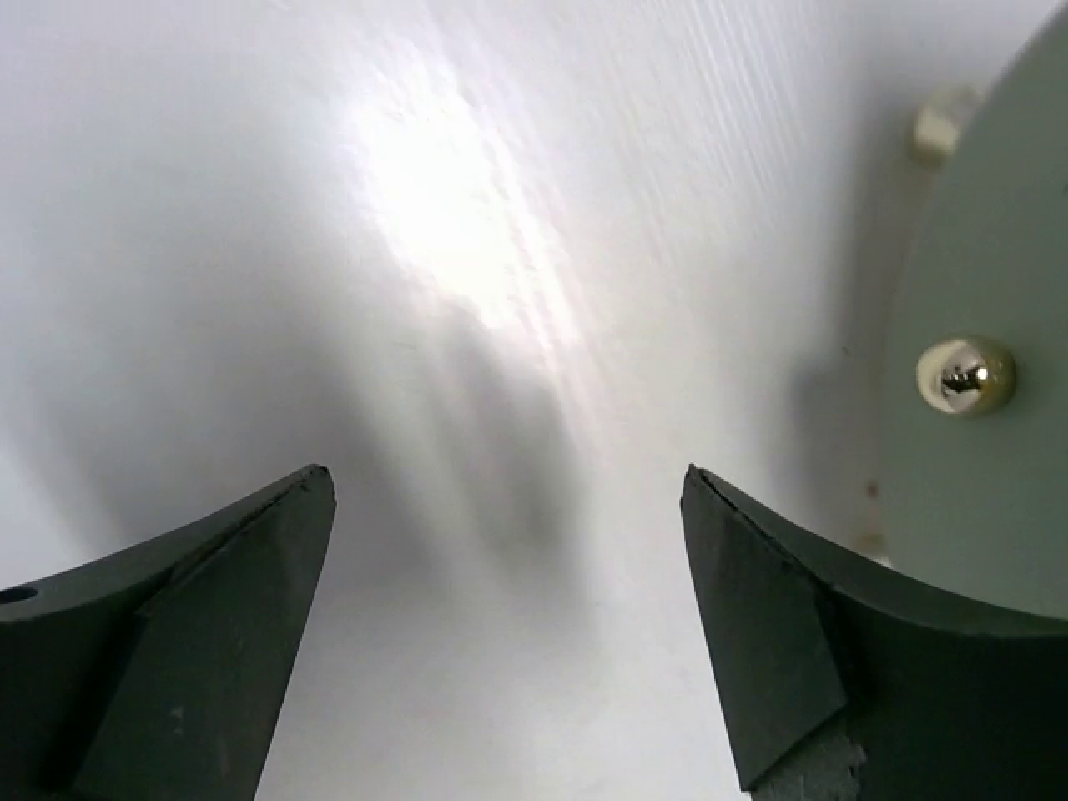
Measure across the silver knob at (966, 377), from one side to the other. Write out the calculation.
Actual size ≈ 2.0 cm
Edges: (966, 337), (966, 414)
Size in pixels = 414 - 337 = 77 px
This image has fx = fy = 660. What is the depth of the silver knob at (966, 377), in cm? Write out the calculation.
Distance from the camera = focal length * actual size / size in pixels = 660 * 2.0 / 77 = 17.1 cm
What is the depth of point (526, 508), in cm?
21.2
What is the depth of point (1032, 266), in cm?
15.2
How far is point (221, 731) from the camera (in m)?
0.10
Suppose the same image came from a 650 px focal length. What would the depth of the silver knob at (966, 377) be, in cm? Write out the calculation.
Distance from the camera = focal length * actual size / size in pixels = 650 * 2.0 / 77 = 16.9 cm
